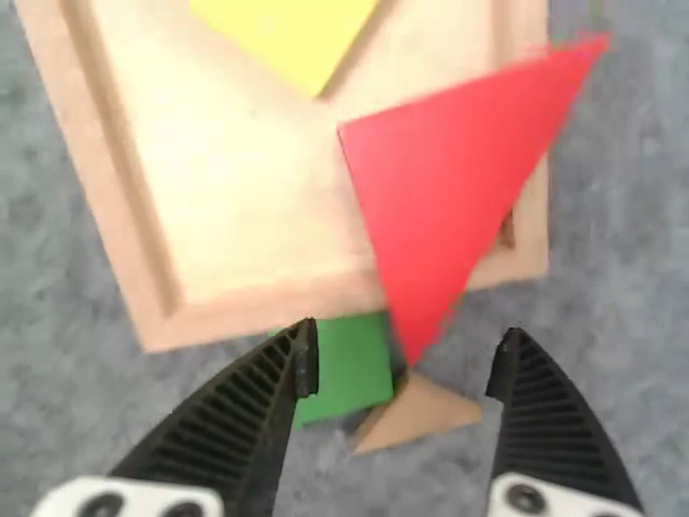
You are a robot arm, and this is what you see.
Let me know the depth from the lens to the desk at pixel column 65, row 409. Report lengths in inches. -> About 6.0 in from the camera.
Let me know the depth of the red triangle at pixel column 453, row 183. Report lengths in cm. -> I'd estimate 12.4 cm.
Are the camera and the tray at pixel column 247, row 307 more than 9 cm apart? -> yes
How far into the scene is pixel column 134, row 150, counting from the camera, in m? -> Pixel column 134, row 150 sits about 0.126 m away.
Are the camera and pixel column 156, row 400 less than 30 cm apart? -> yes
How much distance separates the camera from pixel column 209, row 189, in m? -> 0.132 m.
